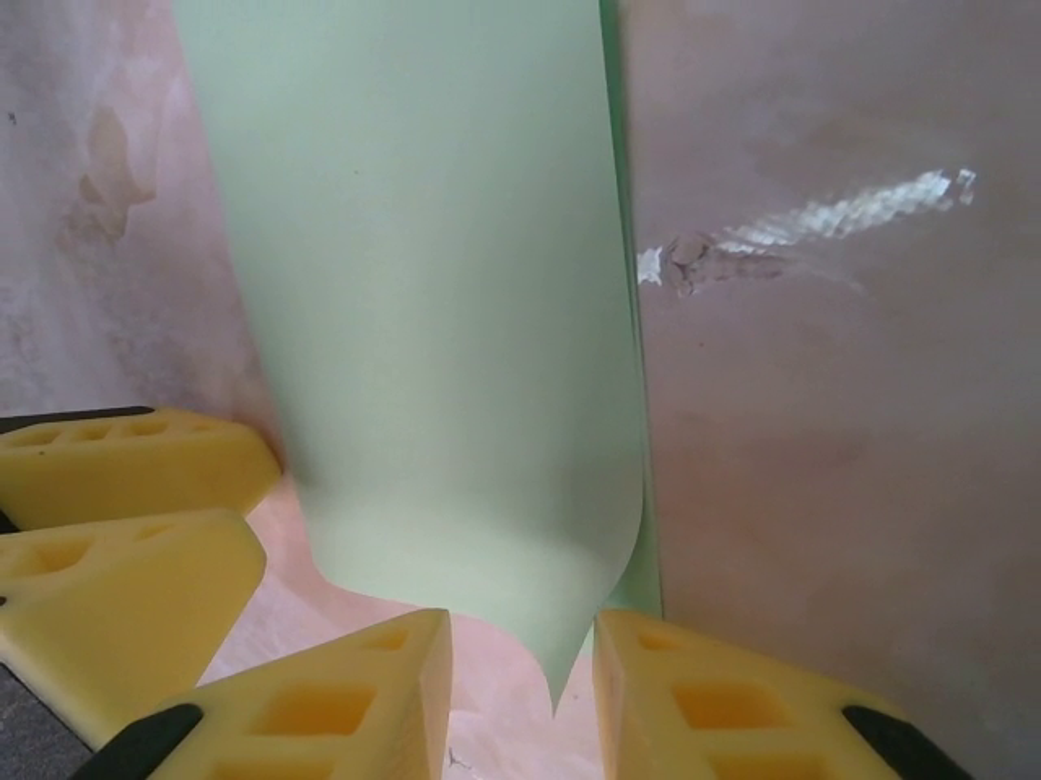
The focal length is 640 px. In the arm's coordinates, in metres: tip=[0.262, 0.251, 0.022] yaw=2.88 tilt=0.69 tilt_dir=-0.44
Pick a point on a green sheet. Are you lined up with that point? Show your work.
Green sheet: at (413, 155)
Where the gripper would land if lowered vertically: (573, 596)
Gap right in the image ≈ -0.029 m
Gap up in the image ≈ 0.067 m
Image right, in the arm's axes = (cos(yaw), sin(yaw)) = (cos(2.88), sin(2.88)) = (-0.966, 0.259)
Image up, in the arm's axes = (-sin(yaw), cos(yaw)) = (-0.259, -0.966)
Move = gap right × image right + gap up × image up = -0.029 × (-0.966, 0.259) + 0.067 × (-0.259, -0.966) = (0.011, -0.072) m
New position = tip + move = (0.262, 0.251) + (0.011, -0.072) = (0.273, 0.179) m
Distance to move = √(0.011² + (-0.072)²) = 0.073 m
Lined up (within 0.02 m)? 0.073 ≥ 0.02, so no
